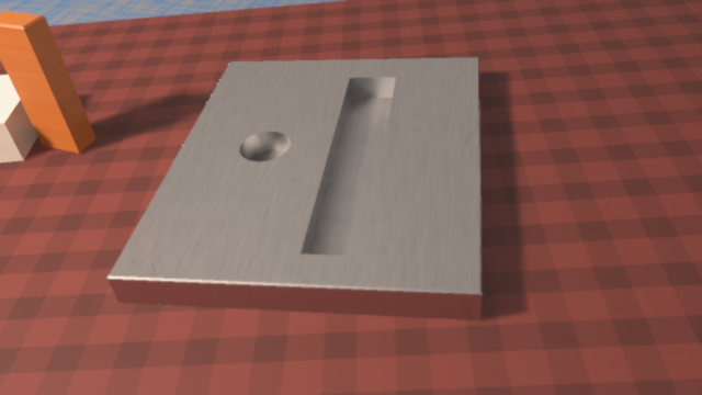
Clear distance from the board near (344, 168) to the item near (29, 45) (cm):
5.1 centimeters
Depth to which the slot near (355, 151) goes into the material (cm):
1.0 centimeters
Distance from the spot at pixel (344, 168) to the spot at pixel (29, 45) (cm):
13.1 centimeters
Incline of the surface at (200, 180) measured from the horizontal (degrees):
0°
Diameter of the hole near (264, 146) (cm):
2.0 centimeters
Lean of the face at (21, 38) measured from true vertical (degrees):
1°
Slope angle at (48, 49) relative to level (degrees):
90°
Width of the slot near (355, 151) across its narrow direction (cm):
2.0 centimeters
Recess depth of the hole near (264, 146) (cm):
0.9 centimeters
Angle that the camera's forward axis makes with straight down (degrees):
50°
